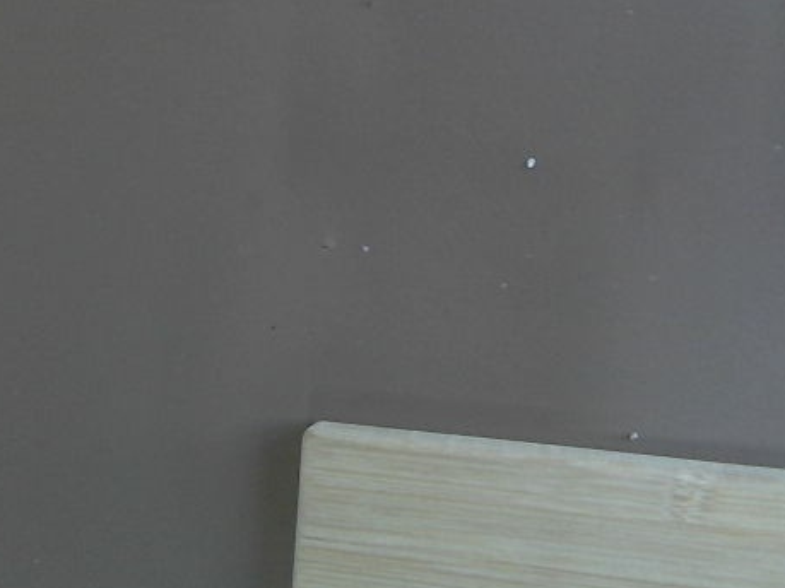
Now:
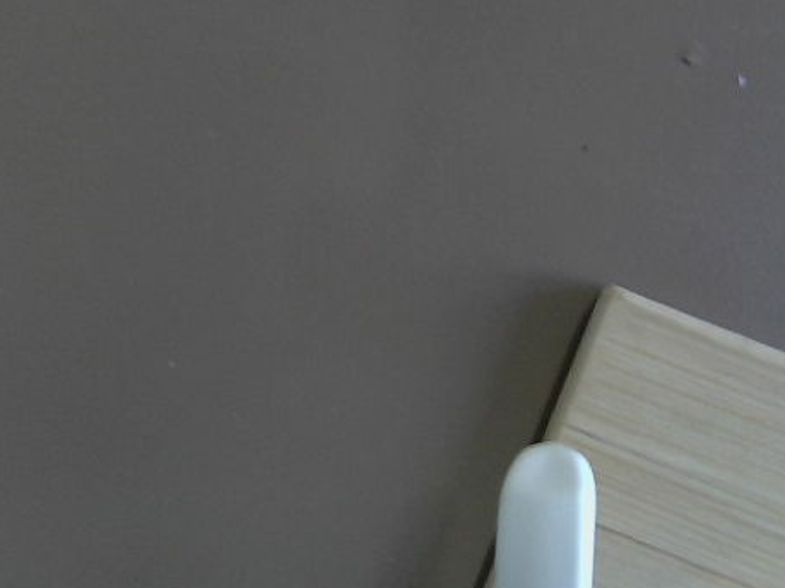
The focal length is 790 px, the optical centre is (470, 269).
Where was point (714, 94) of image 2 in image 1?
[349, 263]
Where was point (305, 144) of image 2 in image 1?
[81, 379]
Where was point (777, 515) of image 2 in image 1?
[466, 560]
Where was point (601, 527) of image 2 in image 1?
out of view
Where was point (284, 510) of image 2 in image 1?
out of view
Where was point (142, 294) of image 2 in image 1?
[4, 518]
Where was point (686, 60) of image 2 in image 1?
[322, 244]
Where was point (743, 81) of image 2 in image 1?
[366, 248]
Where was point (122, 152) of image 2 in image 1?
out of view
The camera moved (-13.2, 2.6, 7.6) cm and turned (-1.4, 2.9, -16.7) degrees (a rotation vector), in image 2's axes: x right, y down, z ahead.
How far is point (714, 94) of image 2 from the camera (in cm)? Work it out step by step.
In image 1: (349, 263)
Lens distortion: small
Without the rotation = (349, 263) rotated by (1.4, -2.9, 16.7) degrees = (318, 203)
Disparity in x = 318 - 714 = -396 px
Pixels from centre = 318 - 470 = -152 px
Depth = (focal length × move right - pixels from centre × move ahead) / disparity = (790 × (-13.2) - (-152) × 7.6) / (-396) = (-10428 - (-1155.2)) / (-396) = -9272.8 / (-396) = 23.4 cm
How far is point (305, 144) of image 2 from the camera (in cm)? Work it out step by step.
In image 1: (81, 379)
Lens distortion: small
Without the rotation = (81, 379) rotated by (1.4, -2.9, 16.7) degrees = (18, 237)
Disparity in x = 18 - 305 = -287 px
Pixels from centre = 18 - 470 = -452 px
Depth = (focal length × move right - pixels from centre × move ahead) / disparity = (790 × (-13.2) - (-452) × 7.6) / (-287) = (-10428 - (-3435.2)) / (-287) = -6992.8 / (-287) = 24.4 cm
